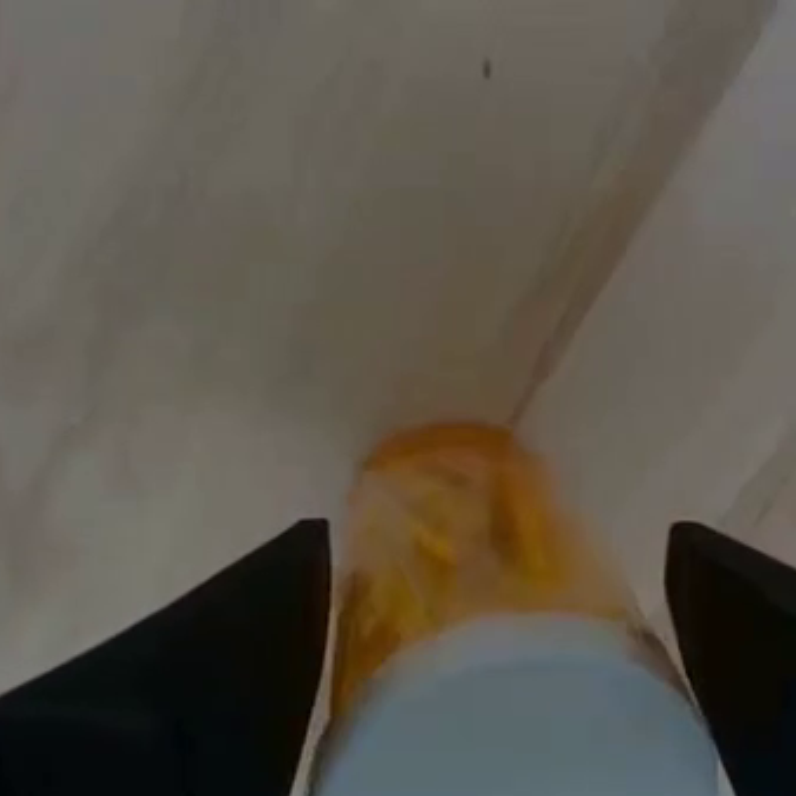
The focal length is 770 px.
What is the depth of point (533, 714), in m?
0.072
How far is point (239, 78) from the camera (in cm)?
10.8
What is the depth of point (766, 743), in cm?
8.2
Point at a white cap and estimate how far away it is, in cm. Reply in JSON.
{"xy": [519, 740], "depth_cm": 7.3}
